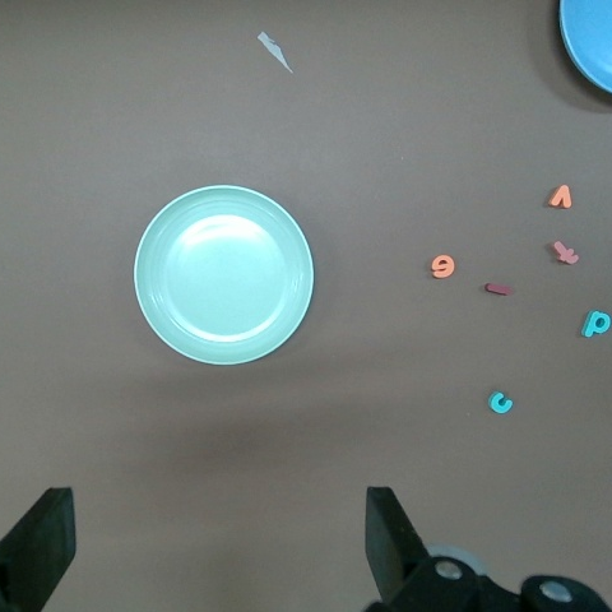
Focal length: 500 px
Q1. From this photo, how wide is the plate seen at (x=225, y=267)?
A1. Probably around 7.7 inches.

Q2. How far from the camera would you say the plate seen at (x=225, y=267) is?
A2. 22.1 inches, roughly.

